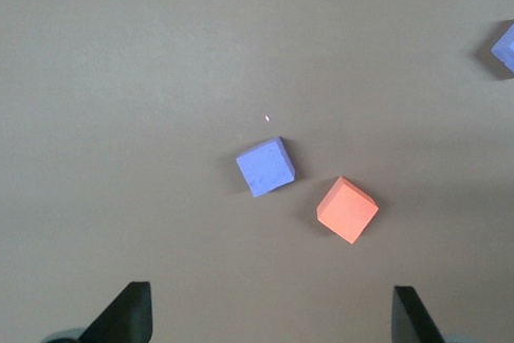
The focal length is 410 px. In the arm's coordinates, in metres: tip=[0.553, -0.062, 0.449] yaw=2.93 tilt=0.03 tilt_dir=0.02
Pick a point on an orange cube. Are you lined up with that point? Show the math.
Orange cube: at (348, 210)
Where the gripper would land: (301, 164)
Error right in the image ~ 0.066 m
Error up in the image ~ -0.058 m
Image right, in the arm's axes = (cos(yaw), sin(yaw)) = (cos(2.93), sin(2.93)) = (-0.978, 0.210)
Image up, in the arm's axes = (-sin(yaw), cos(yaw)) = (-0.210, -0.978)
Move = error right * image right + error up * image up = 0.066 * (-0.978, 0.210) + (-0.058) * (-0.210, -0.978) = (-0.052, 0.071) m
Target = tip + move = (0.553, -0.062) + (-0.052, 0.071) = (0.501, 0.009) m
Distance to move = sqrt((-0.052)**2 + 0.071**2) = 0.088 m
Lined up (within 0.02 m)? 0.088 >= 0.02, so no
